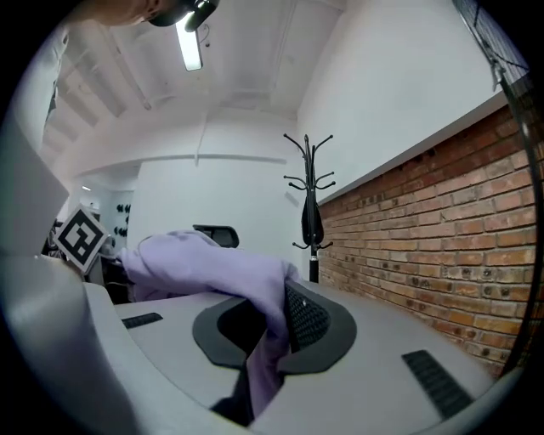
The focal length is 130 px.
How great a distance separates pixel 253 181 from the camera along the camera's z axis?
160.1 centimetres

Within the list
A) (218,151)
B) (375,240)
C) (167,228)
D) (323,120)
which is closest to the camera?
(375,240)

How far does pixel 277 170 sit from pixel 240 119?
103.4 cm

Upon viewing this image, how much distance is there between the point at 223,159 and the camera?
157.5 centimetres

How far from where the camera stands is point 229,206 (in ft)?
4.903

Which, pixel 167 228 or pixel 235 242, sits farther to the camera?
pixel 167 228

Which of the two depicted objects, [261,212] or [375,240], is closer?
[375,240]

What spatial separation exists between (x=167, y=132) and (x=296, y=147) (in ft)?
6.650

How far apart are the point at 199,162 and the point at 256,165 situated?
2.566 ft

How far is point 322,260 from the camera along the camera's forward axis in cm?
130.6

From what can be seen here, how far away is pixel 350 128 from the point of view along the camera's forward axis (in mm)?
690

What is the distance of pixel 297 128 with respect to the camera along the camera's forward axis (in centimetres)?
177.5

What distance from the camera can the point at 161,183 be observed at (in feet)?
4.479

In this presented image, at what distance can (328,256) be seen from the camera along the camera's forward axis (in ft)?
3.942

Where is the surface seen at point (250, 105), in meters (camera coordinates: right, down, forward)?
(-0.421, -1.818, 1.698)

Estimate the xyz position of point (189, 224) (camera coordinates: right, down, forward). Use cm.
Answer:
(-103.7, 9.9, 137.7)

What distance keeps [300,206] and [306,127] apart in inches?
40.57

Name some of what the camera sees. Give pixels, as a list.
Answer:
- cloth (268,365)
